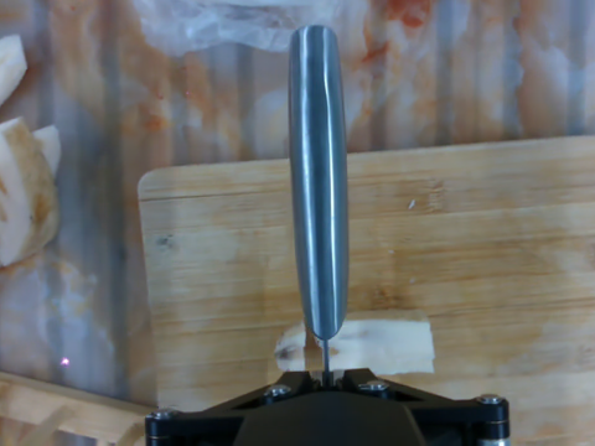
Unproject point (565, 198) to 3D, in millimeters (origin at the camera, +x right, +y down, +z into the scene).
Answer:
(157, -14, 320)

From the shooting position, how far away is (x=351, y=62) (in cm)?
33.7

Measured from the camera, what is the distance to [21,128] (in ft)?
1.03

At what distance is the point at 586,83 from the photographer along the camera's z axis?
1.087 ft

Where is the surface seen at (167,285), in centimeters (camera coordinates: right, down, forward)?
(-7.6, 3.7, 33.4)

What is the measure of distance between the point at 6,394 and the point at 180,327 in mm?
113

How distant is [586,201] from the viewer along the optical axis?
0.32 m

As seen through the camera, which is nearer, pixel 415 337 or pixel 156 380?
pixel 415 337

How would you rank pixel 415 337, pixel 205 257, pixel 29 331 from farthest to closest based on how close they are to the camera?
pixel 29 331 > pixel 205 257 > pixel 415 337

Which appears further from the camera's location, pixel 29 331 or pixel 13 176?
pixel 29 331

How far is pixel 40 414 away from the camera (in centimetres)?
34.3

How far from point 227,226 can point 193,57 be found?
4.07 inches

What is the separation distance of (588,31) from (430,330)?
8.00 inches

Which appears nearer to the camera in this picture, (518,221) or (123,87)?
(518,221)

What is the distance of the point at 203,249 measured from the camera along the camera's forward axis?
1.089 ft

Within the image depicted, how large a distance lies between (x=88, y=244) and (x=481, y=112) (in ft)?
0.83

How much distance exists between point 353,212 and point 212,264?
0.290 feet

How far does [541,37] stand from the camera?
0.33 m

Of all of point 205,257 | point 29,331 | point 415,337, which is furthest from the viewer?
point 29,331

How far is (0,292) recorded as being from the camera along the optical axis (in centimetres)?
35.6

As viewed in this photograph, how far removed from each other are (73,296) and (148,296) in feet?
0.15

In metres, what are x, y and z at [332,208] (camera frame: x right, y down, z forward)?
(0.010, -0.004, 0.163)

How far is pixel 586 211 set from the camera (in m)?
0.32
